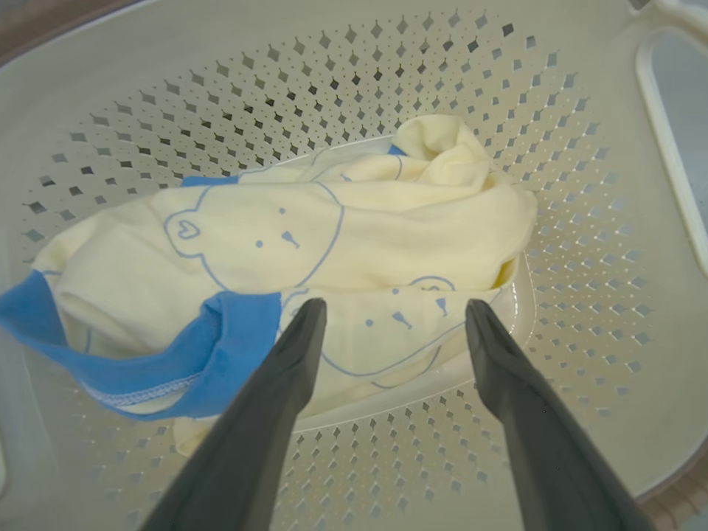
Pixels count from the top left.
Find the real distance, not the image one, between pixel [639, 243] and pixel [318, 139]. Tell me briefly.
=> Measured point to point, pixel [639, 243] and pixel [318, 139] are 16.8 centimetres apart.
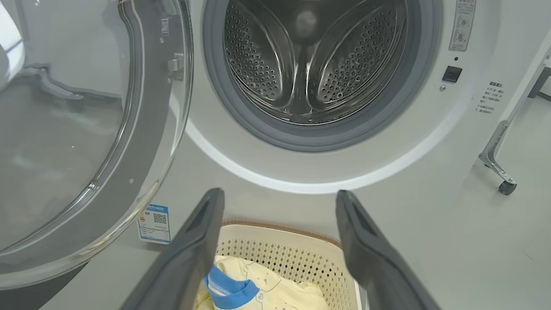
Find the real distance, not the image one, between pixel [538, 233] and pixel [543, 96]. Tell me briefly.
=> Measured point to point, pixel [538, 233] and pixel [543, 96] are 261.1 centimetres apart.
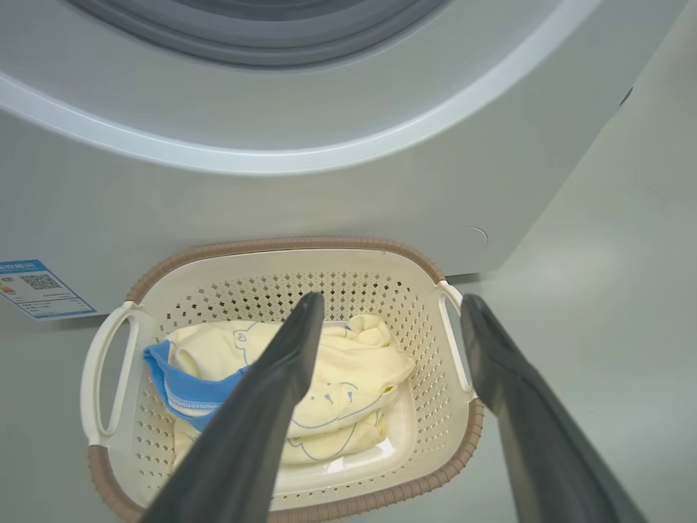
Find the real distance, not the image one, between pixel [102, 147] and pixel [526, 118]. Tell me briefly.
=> Measured point to point, pixel [102, 147] and pixel [526, 118] are 30.7 centimetres apart.
